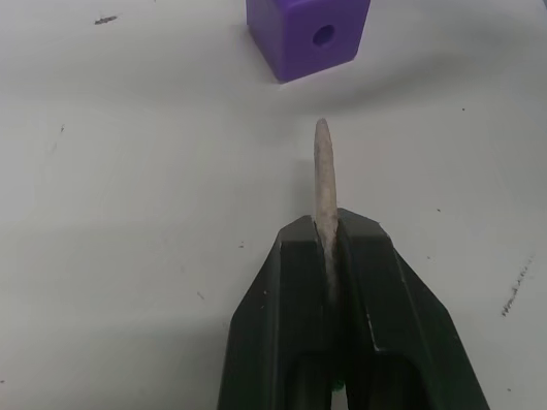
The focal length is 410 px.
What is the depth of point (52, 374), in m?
0.085
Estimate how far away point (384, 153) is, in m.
0.117
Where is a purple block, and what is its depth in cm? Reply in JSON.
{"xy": [308, 9], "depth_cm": 11.1}
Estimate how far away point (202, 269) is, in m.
0.097
